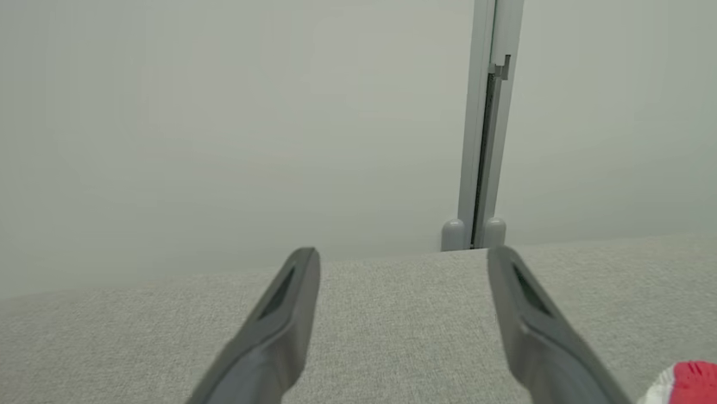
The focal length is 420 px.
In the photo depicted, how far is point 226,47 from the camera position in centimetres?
59.1

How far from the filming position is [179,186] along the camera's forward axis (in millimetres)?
661

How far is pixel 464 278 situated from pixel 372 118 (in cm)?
35.8

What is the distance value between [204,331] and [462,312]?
7.10 inches

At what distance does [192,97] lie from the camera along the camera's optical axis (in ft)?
2.01

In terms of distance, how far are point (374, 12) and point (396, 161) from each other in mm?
213

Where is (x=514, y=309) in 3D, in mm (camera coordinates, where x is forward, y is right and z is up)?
(80, 31, -21)

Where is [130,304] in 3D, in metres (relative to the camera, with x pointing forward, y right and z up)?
(0.346, -0.176, -0.081)

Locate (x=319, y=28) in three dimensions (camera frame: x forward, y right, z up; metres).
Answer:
(0.588, -0.050, 0.229)

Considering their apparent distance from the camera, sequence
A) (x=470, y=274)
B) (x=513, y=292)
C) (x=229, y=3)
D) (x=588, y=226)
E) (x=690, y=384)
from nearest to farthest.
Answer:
(x=513, y=292), (x=690, y=384), (x=470, y=274), (x=229, y=3), (x=588, y=226)

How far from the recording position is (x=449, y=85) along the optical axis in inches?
24.72

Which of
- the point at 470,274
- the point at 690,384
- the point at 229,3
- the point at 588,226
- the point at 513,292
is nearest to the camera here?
the point at 513,292

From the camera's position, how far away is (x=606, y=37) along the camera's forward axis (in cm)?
60.6

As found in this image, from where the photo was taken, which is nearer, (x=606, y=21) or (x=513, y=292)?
(x=513, y=292)

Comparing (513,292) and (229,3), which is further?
(229,3)

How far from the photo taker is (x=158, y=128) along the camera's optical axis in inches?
24.64

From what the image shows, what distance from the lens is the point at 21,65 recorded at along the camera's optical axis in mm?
583

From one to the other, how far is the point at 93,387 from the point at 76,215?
49.3cm

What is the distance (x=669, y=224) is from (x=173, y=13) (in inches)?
35.24

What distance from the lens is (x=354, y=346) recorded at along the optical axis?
271 millimetres

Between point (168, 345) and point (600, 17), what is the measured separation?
26.67 inches

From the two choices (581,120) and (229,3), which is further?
(581,120)

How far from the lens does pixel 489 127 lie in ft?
2.19
